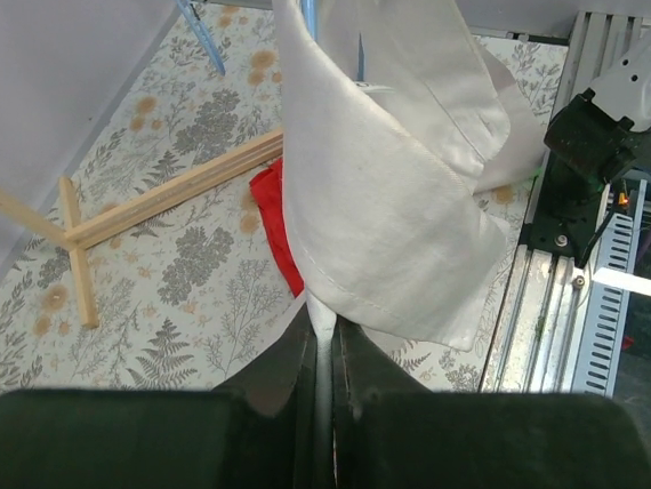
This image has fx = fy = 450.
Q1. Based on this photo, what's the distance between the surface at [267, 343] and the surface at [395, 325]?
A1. 46.2 centimetres

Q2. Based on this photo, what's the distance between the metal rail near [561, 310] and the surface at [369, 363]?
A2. 49.9 centimetres

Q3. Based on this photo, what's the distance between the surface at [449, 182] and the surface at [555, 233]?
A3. 50.3 centimetres

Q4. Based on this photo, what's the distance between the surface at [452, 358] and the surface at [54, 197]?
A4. 68.7 centimetres

